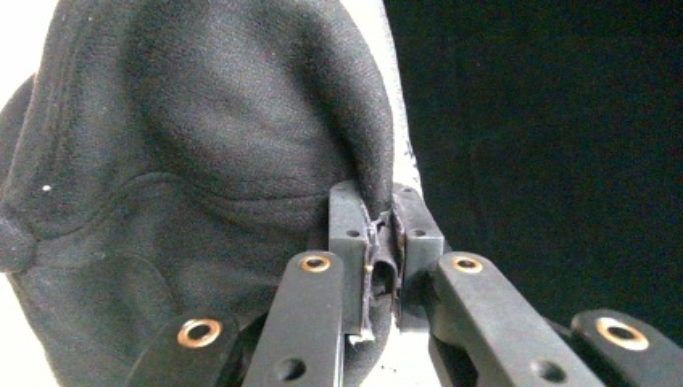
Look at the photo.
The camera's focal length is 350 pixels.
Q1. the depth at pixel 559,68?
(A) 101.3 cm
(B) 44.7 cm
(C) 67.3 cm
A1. A

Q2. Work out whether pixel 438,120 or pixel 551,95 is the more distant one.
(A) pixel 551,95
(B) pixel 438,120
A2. B

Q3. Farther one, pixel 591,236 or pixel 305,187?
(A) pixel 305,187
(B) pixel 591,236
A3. B

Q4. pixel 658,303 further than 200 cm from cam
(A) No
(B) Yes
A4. A

